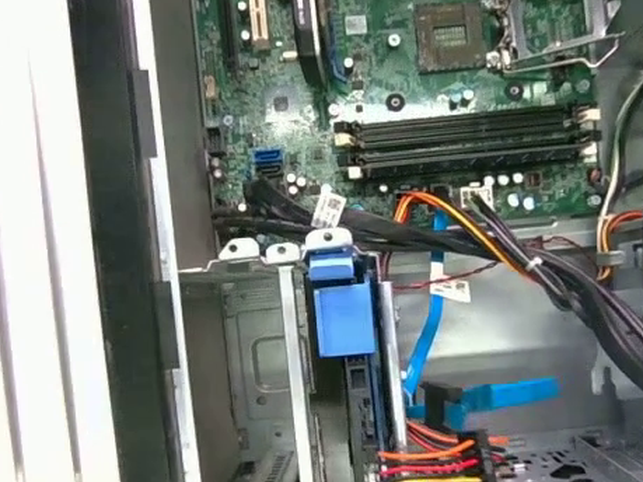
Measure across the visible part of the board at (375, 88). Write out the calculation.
True span: about 24.1 cm
Opposite edges: (205, 88), (593, 88)
Span in the image = 593 - 205 = 388 px
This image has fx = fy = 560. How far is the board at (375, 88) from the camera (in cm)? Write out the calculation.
Distance from the camera = focal length * true span / span in the image = 560 * 24.1 / 388 = 34.8 cm
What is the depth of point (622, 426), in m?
0.361
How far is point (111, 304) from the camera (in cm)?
19.3
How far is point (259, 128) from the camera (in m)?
0.347
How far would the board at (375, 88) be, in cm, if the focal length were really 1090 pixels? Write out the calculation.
Distance from the camera = focal length * true span / span in the image = 1090 * 24.1 / 388 = 67.7 cm
